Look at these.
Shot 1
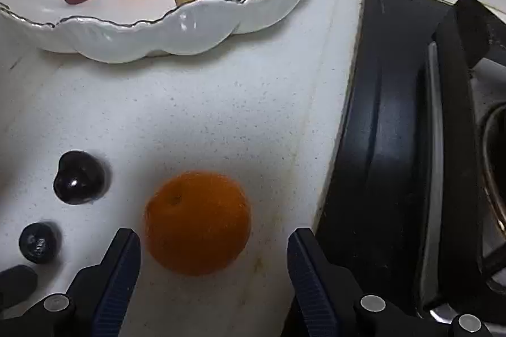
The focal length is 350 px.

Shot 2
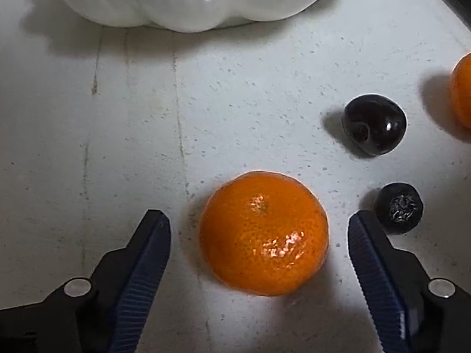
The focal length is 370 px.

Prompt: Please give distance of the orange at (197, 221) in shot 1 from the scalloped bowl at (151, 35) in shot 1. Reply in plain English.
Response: Around 102 millimeters.

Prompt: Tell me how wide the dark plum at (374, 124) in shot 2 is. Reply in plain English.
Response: The dark plum at (374, 124) in shot 2: about 29 millimeters.

